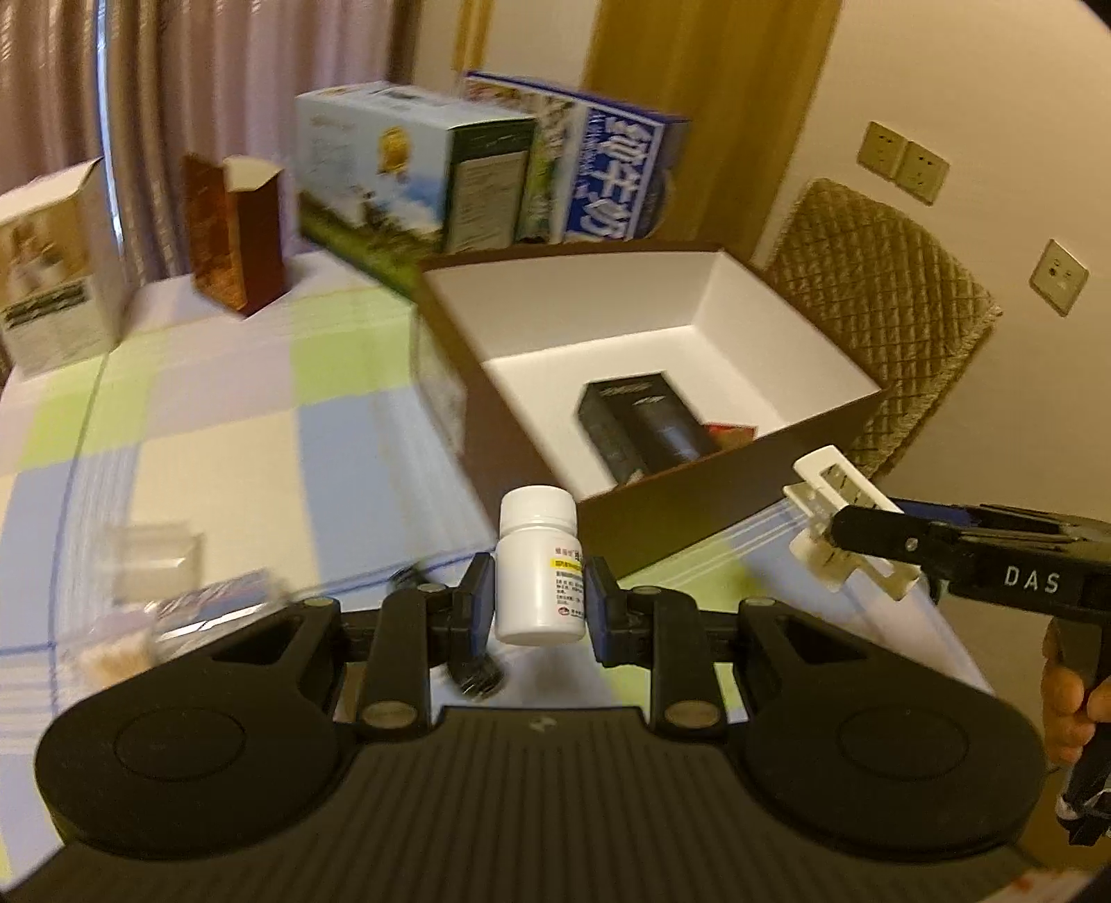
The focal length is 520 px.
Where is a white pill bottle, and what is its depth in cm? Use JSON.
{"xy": [538, 556], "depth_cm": 14.4}
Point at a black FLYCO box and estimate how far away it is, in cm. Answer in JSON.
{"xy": [638, 421], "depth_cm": 39.7}
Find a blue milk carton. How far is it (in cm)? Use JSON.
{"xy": [603, 161], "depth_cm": 53.0}
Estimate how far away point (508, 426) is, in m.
0.283
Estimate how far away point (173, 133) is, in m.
0.860
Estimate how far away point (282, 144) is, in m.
1.032
